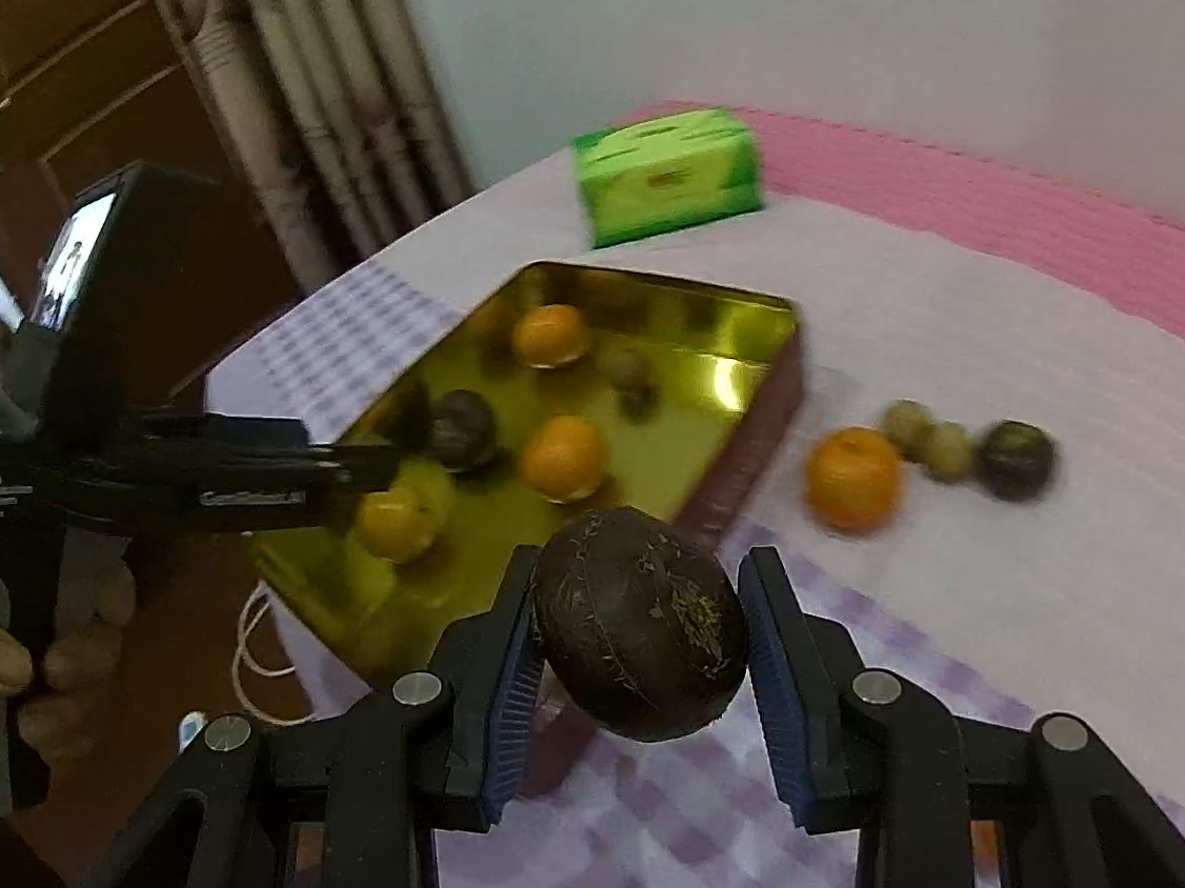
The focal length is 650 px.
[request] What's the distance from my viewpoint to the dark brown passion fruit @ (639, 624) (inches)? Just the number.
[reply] 3.6
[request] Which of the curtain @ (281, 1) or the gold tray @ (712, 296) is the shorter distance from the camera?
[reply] gold tray
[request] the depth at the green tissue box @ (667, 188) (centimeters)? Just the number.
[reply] 44.6
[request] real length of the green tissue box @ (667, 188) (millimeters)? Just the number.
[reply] 132
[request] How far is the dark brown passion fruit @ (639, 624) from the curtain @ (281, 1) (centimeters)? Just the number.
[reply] 125.9
